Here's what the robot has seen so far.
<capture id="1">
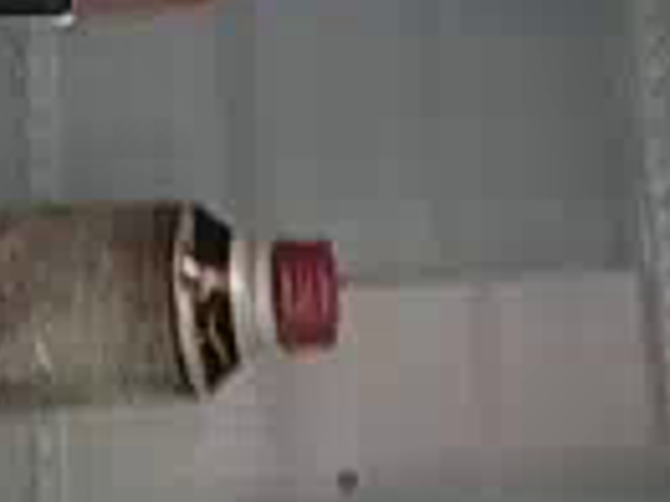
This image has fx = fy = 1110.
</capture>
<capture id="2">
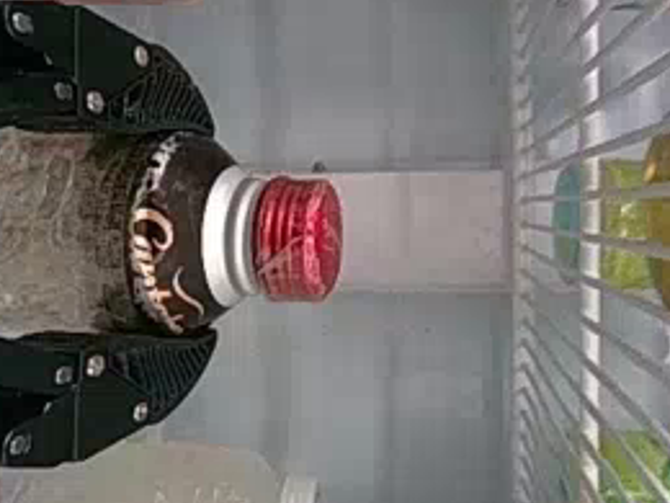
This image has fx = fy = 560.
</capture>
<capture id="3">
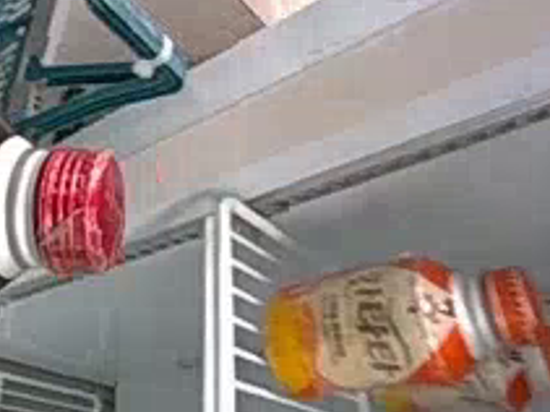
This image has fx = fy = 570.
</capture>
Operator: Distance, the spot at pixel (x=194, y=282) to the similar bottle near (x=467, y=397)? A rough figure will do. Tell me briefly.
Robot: The distance is about 21 centimetres.
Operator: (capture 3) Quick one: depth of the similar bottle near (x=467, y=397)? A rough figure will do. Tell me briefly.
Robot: Its depth is about 39 centimetres.
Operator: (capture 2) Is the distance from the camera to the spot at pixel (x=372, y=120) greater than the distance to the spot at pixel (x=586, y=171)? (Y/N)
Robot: Y.
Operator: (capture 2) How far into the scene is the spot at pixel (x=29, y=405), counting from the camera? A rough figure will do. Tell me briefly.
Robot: Close to 12 centimetres.
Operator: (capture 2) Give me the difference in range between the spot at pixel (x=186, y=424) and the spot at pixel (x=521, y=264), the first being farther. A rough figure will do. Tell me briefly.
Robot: 9 centimetres behind.
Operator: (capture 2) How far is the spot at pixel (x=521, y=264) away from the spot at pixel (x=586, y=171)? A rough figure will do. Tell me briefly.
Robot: Looks like 17 centimetres.
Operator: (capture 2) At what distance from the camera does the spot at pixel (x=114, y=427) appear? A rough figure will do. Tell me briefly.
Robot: Its depth is about 15 centimetres.
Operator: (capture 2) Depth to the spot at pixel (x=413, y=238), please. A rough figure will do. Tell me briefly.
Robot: The spot at pixel (x=413, y=238) sits about 41 centimetres away.
